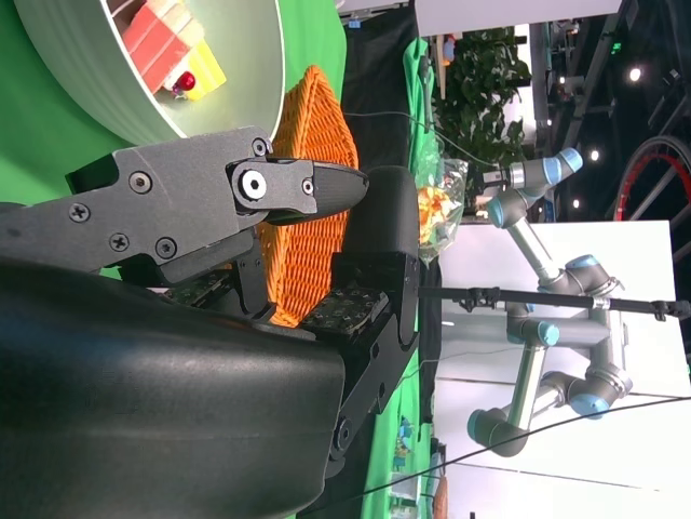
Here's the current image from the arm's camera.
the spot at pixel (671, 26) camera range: 3.84 m
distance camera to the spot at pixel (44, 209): 0.08 m
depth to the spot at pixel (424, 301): 1.22 m
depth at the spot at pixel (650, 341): 1.74 m
